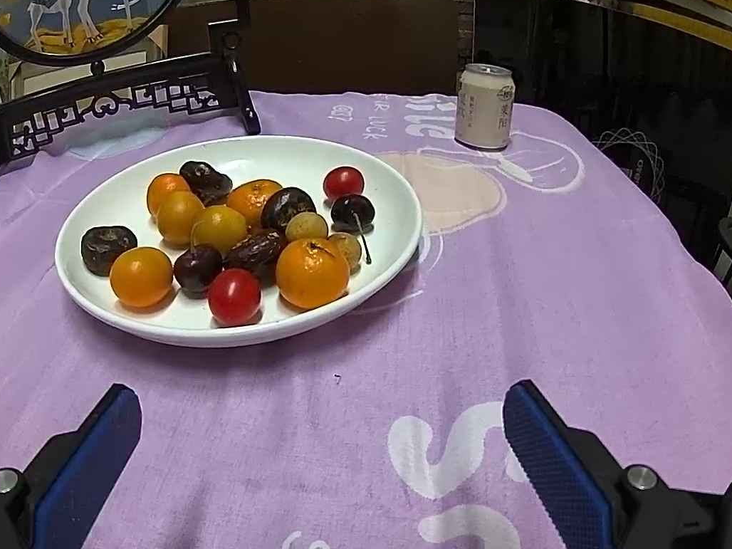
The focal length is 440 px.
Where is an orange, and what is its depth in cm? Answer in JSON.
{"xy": [313, 274], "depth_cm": 23.0}
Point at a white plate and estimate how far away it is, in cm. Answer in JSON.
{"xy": [293, 161], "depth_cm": 38.5}
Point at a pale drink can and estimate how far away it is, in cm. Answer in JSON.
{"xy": [487, 87], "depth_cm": 41.9}
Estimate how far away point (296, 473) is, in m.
0.17
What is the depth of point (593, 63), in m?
0.89
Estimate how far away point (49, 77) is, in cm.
112.2
